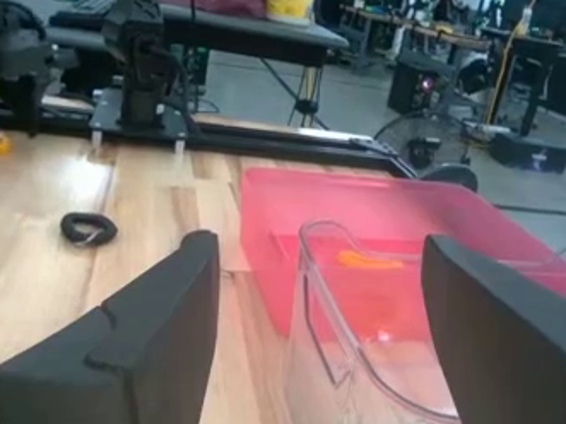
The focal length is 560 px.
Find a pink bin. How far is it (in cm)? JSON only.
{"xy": [390, 211], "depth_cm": 58.9}
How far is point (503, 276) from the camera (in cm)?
8.4
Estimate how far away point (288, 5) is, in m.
1.170
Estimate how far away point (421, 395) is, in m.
0.375
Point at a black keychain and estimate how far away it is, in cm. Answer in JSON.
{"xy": [91, 229], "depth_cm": 49.6}
